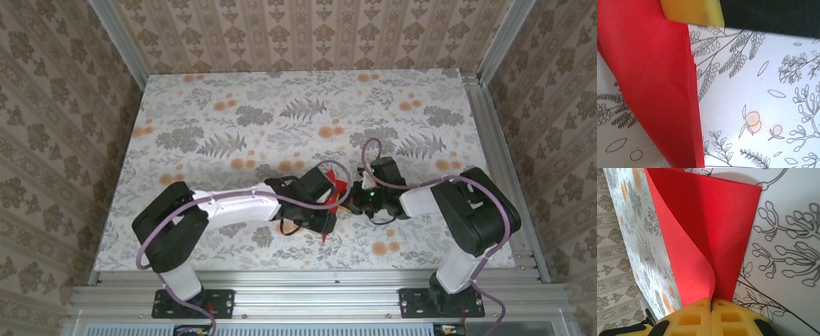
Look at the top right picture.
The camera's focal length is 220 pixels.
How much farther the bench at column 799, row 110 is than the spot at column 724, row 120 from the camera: two centimetres.
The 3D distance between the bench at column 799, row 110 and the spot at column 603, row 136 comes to twelve centimetres.
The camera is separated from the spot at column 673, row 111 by eleven centimetres.
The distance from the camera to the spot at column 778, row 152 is fourteen centimetres.
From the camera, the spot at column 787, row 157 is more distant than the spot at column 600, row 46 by five centimetres.
